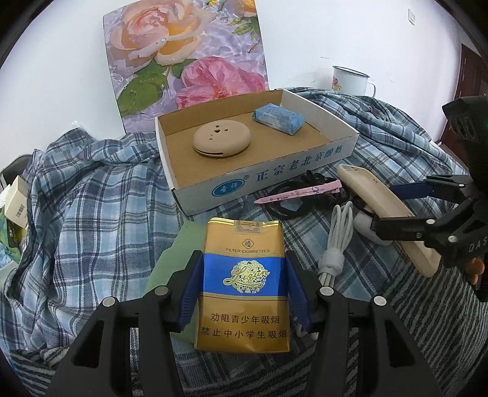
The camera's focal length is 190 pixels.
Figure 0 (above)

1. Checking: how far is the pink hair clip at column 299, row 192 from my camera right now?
It's roughly 16.8 centimeters from the lens.
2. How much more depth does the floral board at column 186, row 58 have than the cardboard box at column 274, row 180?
Estimated 5.5 centimeters.
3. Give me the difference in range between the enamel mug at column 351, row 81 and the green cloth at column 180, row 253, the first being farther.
19.2 centimeters, approximately.
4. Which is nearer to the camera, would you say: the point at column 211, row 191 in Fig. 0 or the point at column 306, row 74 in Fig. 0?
The point at column 211, row 191 in Fig. 0 is in front.
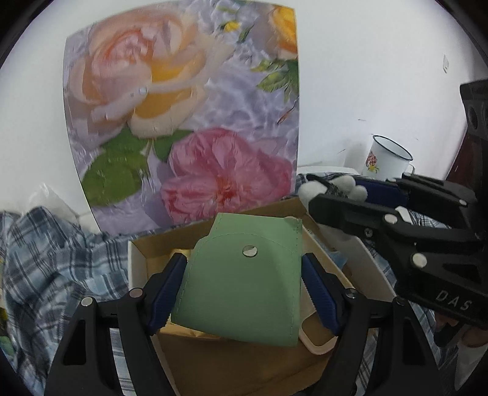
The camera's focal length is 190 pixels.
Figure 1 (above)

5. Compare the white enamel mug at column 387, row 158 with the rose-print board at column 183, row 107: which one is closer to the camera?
The rose-print board is closest.
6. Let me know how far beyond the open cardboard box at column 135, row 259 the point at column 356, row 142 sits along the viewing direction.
22.3 centimeters behind.
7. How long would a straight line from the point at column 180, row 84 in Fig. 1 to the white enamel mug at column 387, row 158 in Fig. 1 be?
Straight line: 37.2 centimeters.
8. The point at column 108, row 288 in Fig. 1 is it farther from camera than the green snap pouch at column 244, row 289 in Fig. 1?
yes
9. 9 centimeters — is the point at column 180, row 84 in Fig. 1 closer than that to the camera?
no
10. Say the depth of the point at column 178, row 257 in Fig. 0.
The point at column 178, row 257 in Fig. 0 sits about 13.7 centimeters away.
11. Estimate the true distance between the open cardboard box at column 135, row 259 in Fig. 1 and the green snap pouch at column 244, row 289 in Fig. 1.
Best guess: 12.8 centimeters.
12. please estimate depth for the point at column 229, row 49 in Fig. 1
Maybe 15.3 centimeters.
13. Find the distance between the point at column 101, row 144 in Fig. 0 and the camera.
22.2 centimeters or so.
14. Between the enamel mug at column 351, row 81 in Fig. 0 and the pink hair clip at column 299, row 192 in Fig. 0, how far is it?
Roughly 40.1 centimeters.
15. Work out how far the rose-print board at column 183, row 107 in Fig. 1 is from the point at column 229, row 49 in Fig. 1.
I'd say 8.5 centimeters.
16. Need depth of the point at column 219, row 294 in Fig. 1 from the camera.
Roughly 9.3 centimeters.
